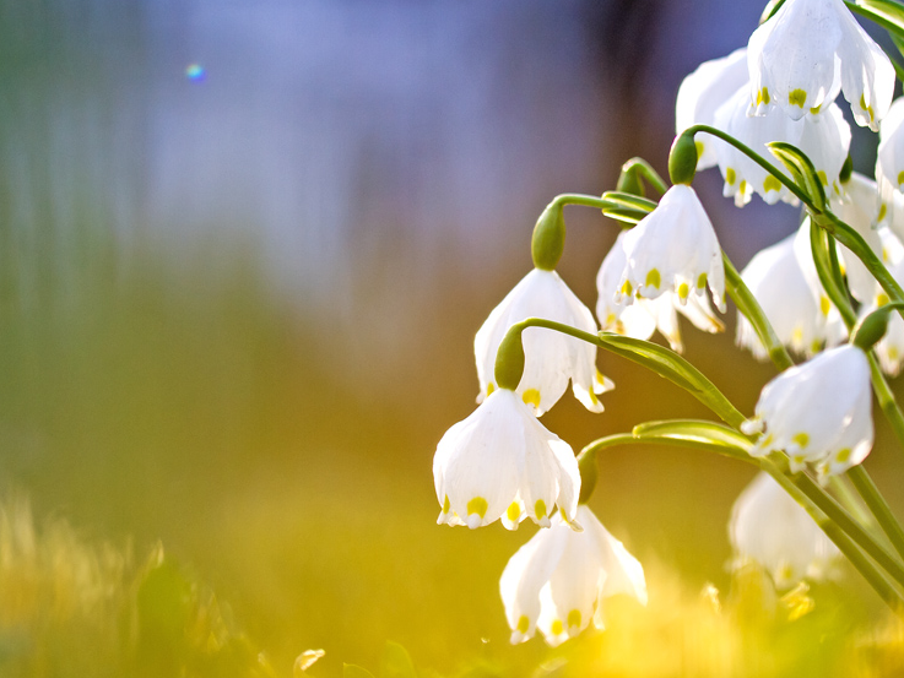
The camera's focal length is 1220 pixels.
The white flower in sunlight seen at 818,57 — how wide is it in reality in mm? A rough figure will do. About 25 mm across.
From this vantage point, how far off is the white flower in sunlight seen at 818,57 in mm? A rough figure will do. 202 mm from the camera.
